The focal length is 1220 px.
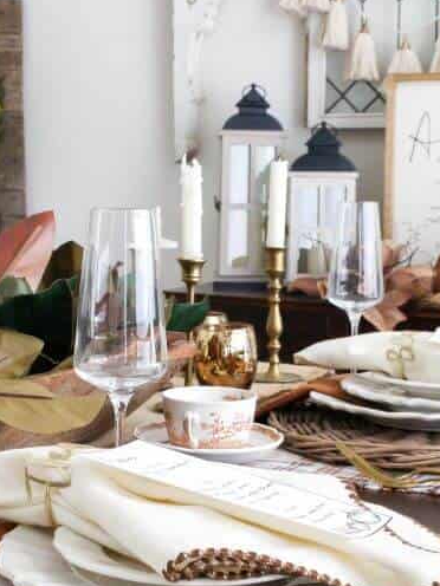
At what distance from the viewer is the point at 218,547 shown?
2.07ft

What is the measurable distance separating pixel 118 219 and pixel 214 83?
8.96 feet

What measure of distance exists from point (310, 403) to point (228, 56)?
7.42 feet

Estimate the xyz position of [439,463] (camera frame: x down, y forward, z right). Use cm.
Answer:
(17, 120, 22)

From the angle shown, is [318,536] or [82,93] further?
[82,93]

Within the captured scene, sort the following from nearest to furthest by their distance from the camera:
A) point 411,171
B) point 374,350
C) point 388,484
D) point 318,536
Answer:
point 318,536, point 388,484, point 374,350, point 411,171

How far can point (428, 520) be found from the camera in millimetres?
1042

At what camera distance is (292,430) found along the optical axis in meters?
1.34

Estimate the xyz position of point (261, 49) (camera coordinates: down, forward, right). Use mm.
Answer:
(-691, 3527, 119)

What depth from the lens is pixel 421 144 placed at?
313 cm

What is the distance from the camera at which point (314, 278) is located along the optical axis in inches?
118

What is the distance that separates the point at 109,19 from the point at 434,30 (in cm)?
101

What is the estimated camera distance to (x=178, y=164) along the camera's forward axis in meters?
3.67

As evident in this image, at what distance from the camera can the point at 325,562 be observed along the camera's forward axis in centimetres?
64

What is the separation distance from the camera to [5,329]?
1.15 metres

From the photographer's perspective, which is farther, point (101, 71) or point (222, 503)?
point (101, 71)

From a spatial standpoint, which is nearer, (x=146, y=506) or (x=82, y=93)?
(x=146, y=506)

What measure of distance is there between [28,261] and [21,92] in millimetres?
2616

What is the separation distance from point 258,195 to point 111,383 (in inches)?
85.7

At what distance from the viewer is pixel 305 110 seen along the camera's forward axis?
3461mm

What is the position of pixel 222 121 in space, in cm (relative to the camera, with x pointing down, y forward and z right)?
(-50, 361, 1)

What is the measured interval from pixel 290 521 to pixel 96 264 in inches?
13.2

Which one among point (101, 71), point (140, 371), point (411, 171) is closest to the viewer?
point (140, 371)
